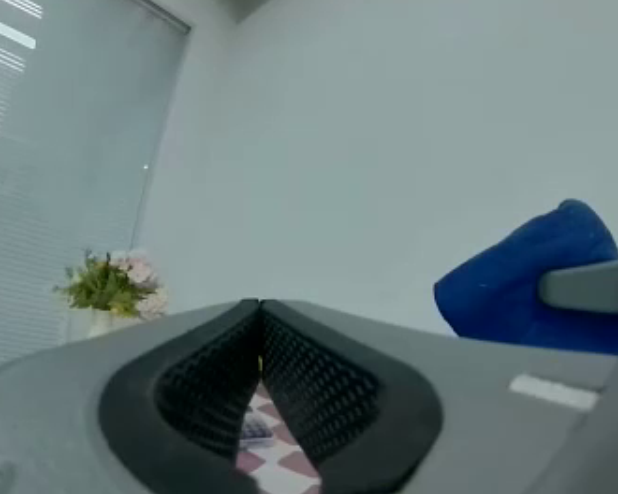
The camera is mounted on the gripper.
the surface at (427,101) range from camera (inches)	27.7
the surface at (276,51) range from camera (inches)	44.1
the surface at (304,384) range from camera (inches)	3.7
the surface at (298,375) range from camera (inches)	3.8
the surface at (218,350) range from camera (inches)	3.4
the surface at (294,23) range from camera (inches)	42.3
